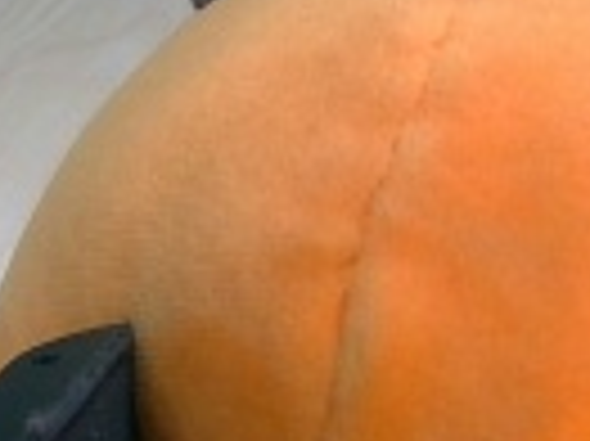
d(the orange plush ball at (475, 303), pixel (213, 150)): 1.1 inches
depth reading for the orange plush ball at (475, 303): 3.1 inches
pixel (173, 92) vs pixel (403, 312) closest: pixel (403, 312)
